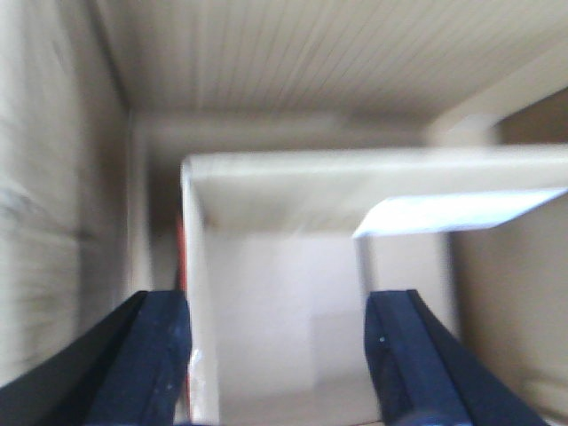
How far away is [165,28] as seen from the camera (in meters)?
0.200

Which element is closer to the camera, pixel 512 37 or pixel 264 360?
pixel 512 37

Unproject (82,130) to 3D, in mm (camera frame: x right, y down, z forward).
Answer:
(-84, -28, 193)

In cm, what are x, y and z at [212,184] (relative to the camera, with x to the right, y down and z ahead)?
(-2.5, -0.4, 17.8)

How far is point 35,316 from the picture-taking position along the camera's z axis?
0.151 meters

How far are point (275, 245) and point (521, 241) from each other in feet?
0.541

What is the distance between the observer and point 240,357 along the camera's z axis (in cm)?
29.2

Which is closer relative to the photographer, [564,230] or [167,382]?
[167,382]

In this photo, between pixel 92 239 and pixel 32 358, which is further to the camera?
pixel 92 239

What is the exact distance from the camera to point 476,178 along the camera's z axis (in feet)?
0.676

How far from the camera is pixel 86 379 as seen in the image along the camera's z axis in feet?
0.236

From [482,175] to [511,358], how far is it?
170 millimetres

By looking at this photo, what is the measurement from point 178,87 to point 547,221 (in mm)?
243

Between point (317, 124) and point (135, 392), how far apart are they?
26.3 centimetres

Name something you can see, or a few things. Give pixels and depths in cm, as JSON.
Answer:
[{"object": "small pale box", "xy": [276, 267], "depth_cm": 30.7}, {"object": "large cardboard carton", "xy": [53, 177], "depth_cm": 16.1}]

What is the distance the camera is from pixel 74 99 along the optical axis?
0.599 ft

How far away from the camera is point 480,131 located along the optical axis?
0.345m

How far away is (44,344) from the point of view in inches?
6.22
